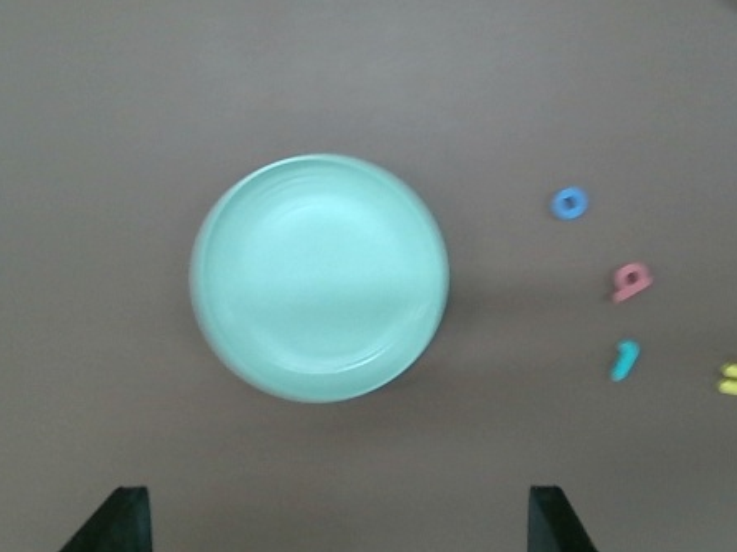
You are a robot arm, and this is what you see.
Of pixel (137, 498) and the empty green plate located at (321, 278), the more distant from the viewpoint is the empty green plate located at (321, 278).
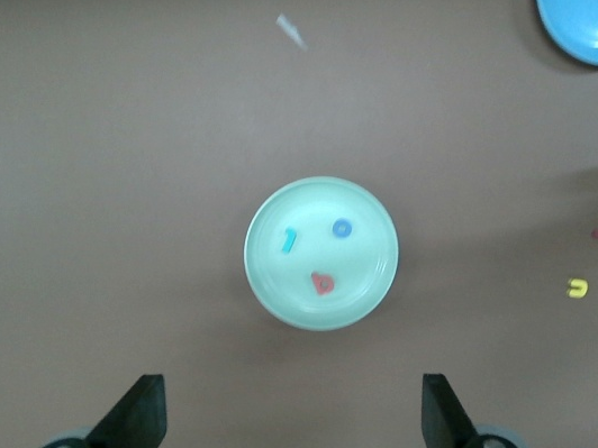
Of pixel (445, 392) and the green plate located at (281, 282), the more distant from the viewpoint is the green plate located at (281, 282).
